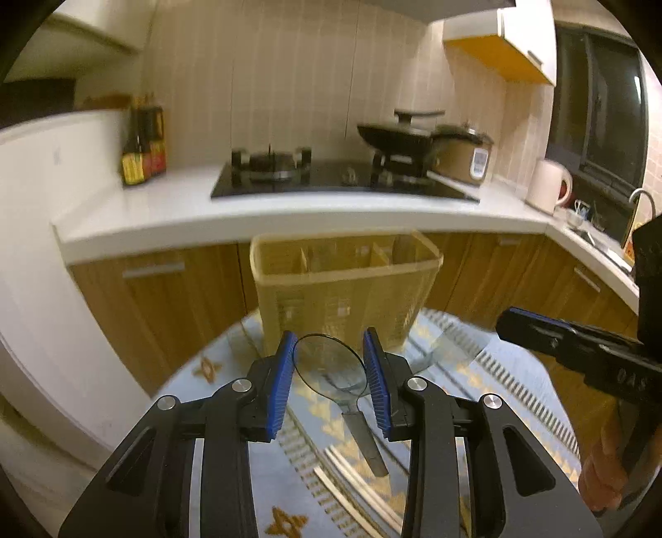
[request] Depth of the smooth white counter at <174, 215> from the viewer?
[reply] 38.1 centimetres from the camera.
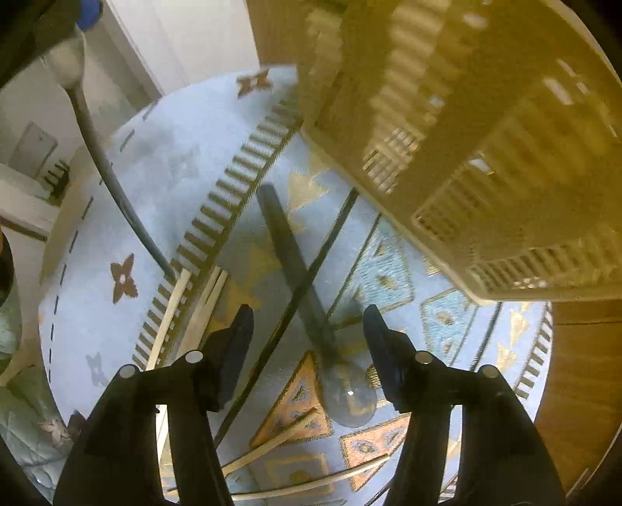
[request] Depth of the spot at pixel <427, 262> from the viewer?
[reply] 13.5 centimetres from the camera.
